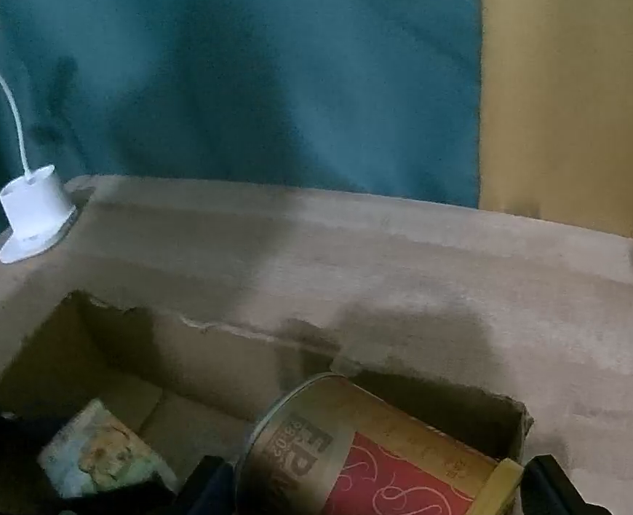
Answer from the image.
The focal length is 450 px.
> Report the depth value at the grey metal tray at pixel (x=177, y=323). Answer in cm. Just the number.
No grey metal tray visible
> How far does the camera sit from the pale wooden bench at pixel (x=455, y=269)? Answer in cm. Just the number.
32.4
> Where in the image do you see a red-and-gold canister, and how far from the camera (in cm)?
(x=375, y=481), 9.2 centimetres
